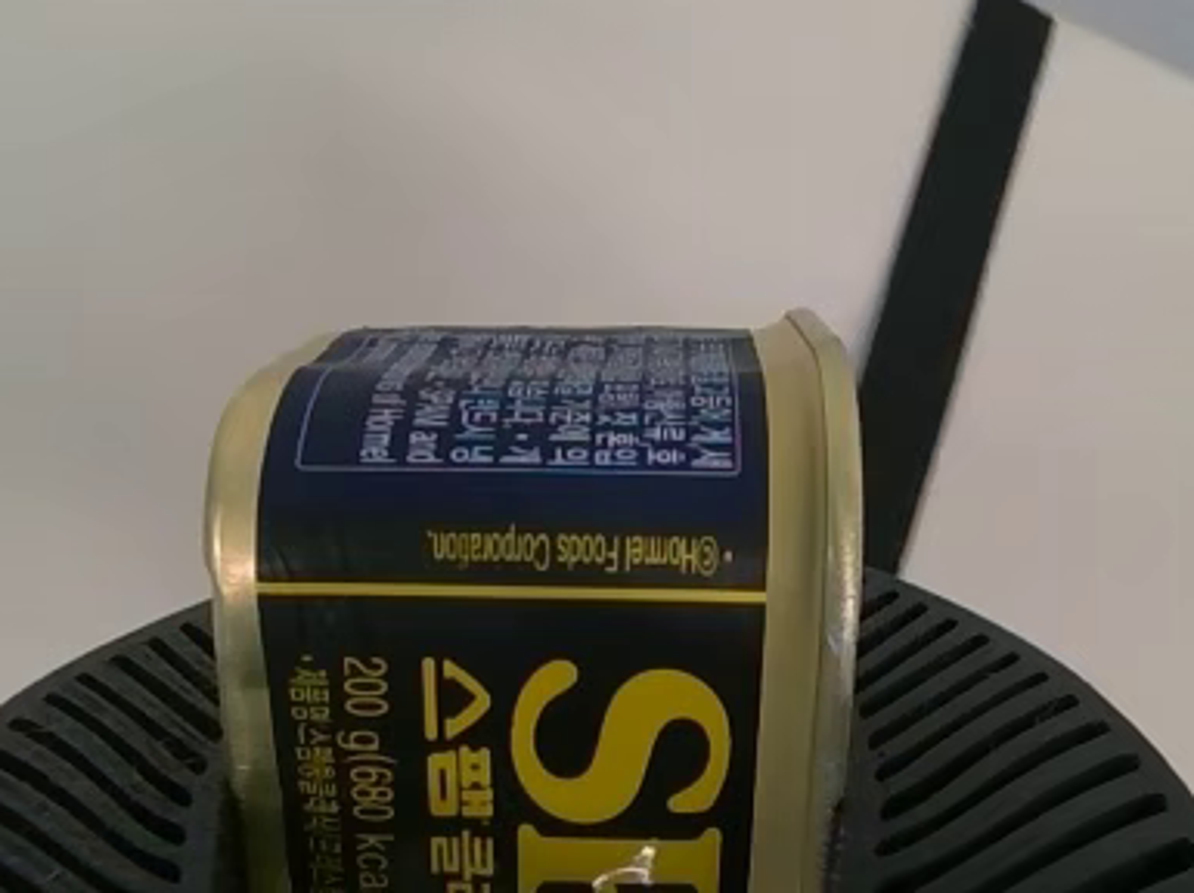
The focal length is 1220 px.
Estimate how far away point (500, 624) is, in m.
0.087
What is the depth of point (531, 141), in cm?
29.0
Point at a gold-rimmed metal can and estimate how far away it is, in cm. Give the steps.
Pixel: (516, 875)
Opposite edges: (243, 810), (829, 810)
Size in pixels = 829 - 243 = 586 px
Real size ≈ 4.4 cm
Depth = focal length × real size / size in pixels = 1220 × 4.4 / 586 = 9.2 cm
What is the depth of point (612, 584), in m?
0.086
